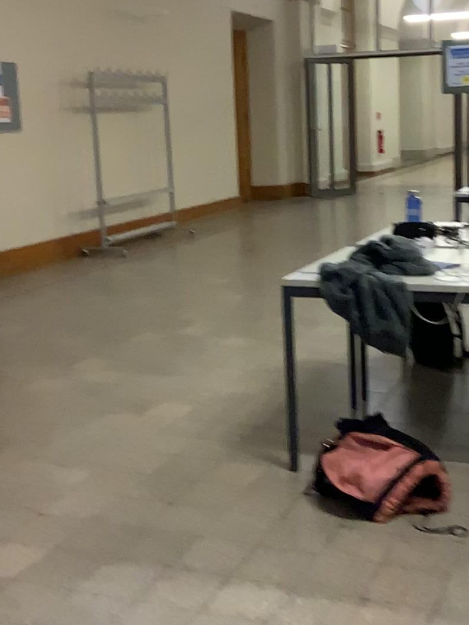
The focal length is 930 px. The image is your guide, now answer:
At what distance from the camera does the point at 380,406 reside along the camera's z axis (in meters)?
4.20

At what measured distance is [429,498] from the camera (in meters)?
3.06

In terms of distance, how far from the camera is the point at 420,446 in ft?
11.0

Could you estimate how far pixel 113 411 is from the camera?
4239 millimetres

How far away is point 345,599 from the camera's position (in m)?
2.58

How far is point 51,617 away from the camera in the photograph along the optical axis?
8.45 ft

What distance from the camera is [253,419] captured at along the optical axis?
4.06 metres

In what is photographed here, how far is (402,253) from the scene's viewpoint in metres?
3.47

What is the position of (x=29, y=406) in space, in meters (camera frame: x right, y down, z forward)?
(-0.92, 0.42, 4.35)

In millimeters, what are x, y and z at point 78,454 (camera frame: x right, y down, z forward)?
(-605, 550, 3740)

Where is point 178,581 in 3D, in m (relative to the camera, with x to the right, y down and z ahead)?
(-0.15, 0.76, 2.72)

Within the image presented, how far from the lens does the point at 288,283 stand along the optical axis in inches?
132
